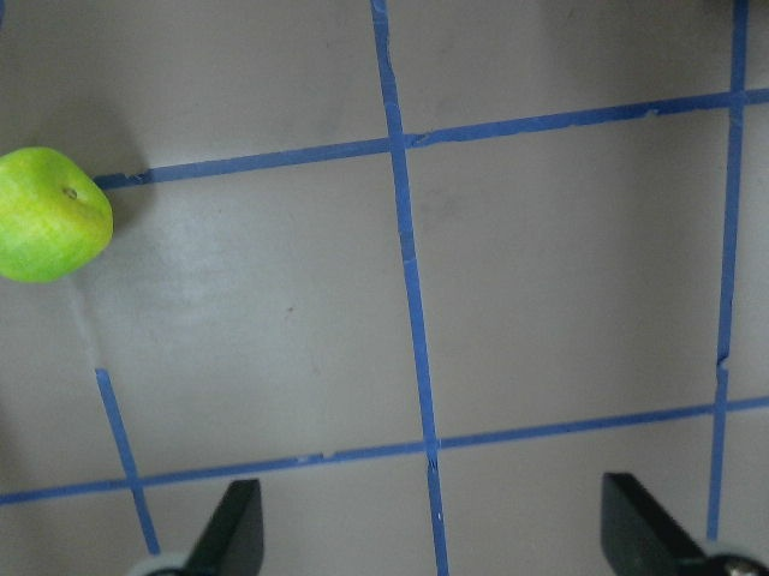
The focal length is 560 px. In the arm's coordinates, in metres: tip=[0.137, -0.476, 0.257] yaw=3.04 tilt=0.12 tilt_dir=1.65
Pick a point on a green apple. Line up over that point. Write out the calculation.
Green apple: pixel (54, 210)
Going straight down, the gripper lands at: (395, 287)
Offset right in the picture ≈ -0.207 m
Offset up in the picture ≈ 0.067 m
Picture right, in the arm's axes = (cos(yaw), sin(yaw)) = (cos(3.04), sin(3.04)) = (-0.995, 0.101)
Picture up, in the arm's axes = (-sin(yaw), cos(yaw)) = (-0.101, -0.995)
Move = offset right × picture right + offset up × picture up = -0.207 × (-0.995, 0.101) + 0.067 × (-0.101, -0.995) = (0.199, -0.088) m
Target = tip + move = (0.137, -0.476) + (0.199, -0.088) = (0.336, -0.564) m
Distance to move = √(0.199² + (-0.088)²) = 0.218 m
Lined up before the move (within 0.02 m)? 0.218 ≥ 0.02, so no
